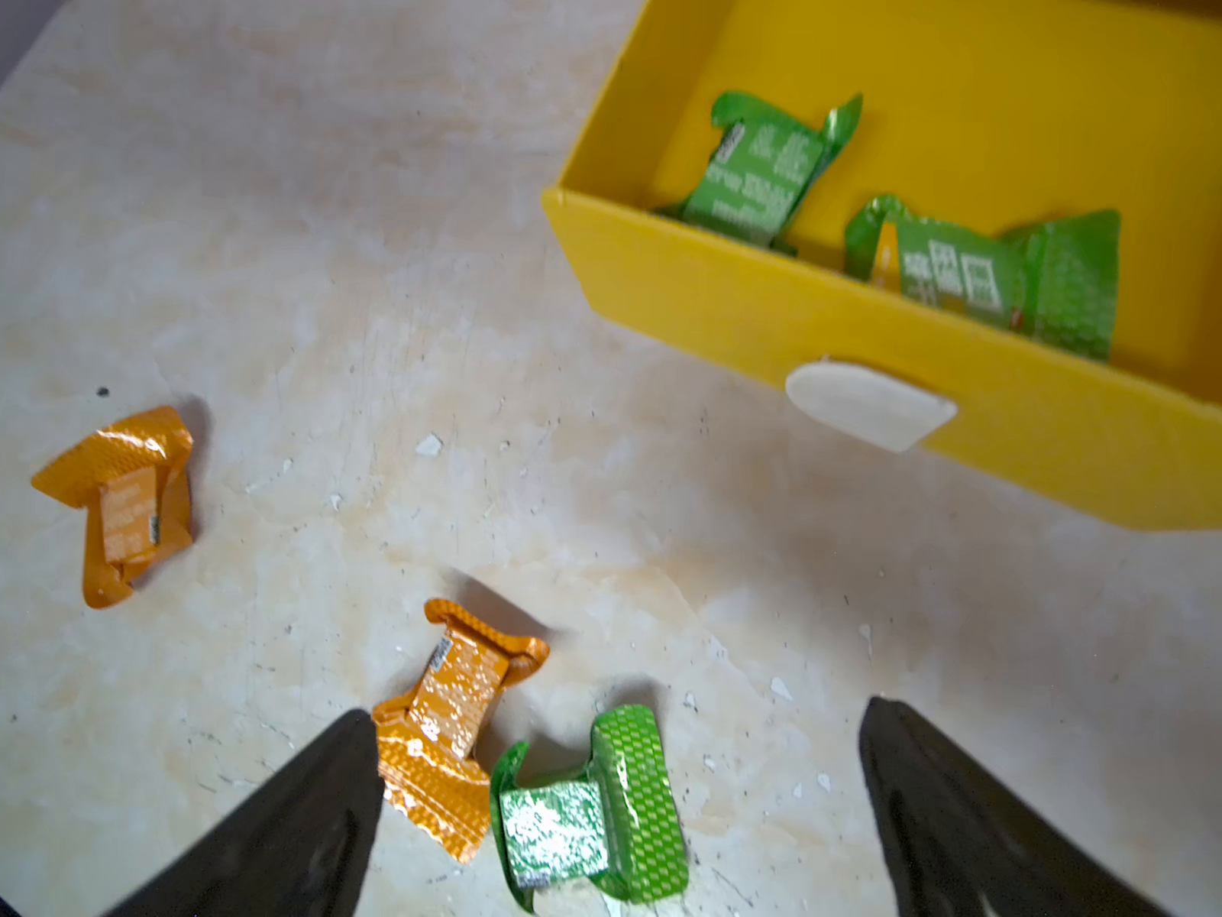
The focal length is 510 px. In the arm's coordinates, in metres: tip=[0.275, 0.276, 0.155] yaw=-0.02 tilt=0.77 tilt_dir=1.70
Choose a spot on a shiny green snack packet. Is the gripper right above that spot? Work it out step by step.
Shiny green snack packet: at (771, 157)
Where the gripper would land: (671, 661)
Offset right in the image ≈ 0.042 m
Offset up in the image ≈ 0.154 m
Image right, in the arm's axes = (cos(yaw), sin(yaw)) = (cos(-0.02), sin(-0.02)) = (1.000, -0.020)
Image up, in the arm's axes = (-sin(yaw), cos(yaw)) = (0.020, 1.000)
Move = offset right * image right + offset up * image up = 0.042 * (1.000, -0.020) + 0.154 * (0.020, 1.000) = (0.045, 0.153) m
Target = tip + move = (0.275, 0.276) + (0.045, 0.153) = (0.320, 0.429) m
Length of the move = sqrt(0.045^2 + 0.153^2) = 0.159 m
Lined up (within 0.02 m)? 0.159 >= 0.02, so no
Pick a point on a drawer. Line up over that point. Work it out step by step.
Drawer: at (1041, 109)
Where the gripper would land: (671, 661)
Offset right in the image ≈ 0.136 m
Offset up in the image ≈ 0.175 m
Image right, in the arm's axes = (cos(yaw), sin(yaw)) = (cos(-0.02), sin(-0.02)) = (1.000, -0.020)
Image up, in the arm's axes = (-sin(yaw), cos(yaw)) = (0.020, 1.000)
Move = offset right * image right + offset up * image up = 0.136 * (1.000, -0.020) + 0.175 * (0.020, 1.000) = (0.140, 0.172) m
Target = tip + move = (0.275, 0.276) + (0.140, 0.172) = (0.415, 0.448) m
Length of the move = sqrt(0.140^2 + 0.172^2) = 0.222 m
Already lined up (within 0.02 m)? 0.222 >= 0.02, so no
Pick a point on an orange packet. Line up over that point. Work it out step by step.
Orange packet: at (119, 475)
Where the gripper would land: (671, 661)
Offset right in the image ≈ -0.280 m
Offset up in the image ≈ 0.077 m
Image right, in the arm's axes = (cos(yaw), sin(yaw)) = (cos(-0.02), sin(-0.02)) = (1.000, -0.020)
Image up, in the arm's axes = (-sin(yaw), cos(yaw)) = (0.020, 1.000)
Move = offset right * image right + offset up * image up = -0.280 * (1.000, -0.020) + 0.077 * (0.020, 1.000) = (-0.278, 0.083) m
Target = tip + move = (0.275, 0.276) + (-0.278, 0.083) = (-0.003, 0.359) m
Length of the move = sqrt((-0.278)^2 + 0.083^2) = 0.290 m
Already lined up (within 0.02 m)? 0.290 >= 0.02, so no
